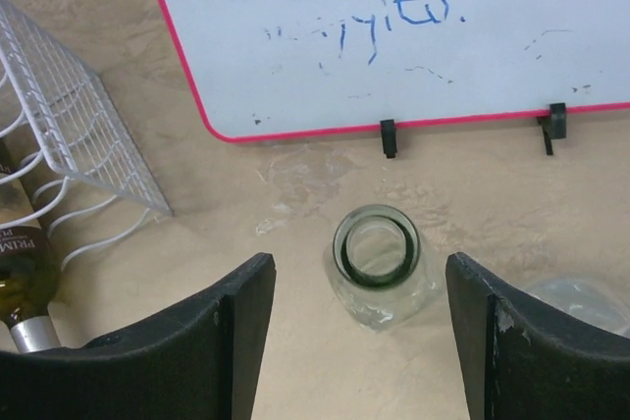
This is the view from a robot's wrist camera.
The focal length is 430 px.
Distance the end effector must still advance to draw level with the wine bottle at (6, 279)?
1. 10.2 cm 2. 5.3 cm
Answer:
1
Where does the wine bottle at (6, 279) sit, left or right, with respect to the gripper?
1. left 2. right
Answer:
1
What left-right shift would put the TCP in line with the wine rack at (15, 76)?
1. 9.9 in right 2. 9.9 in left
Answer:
2
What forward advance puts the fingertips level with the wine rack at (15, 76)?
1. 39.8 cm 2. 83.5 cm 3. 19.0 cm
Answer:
3
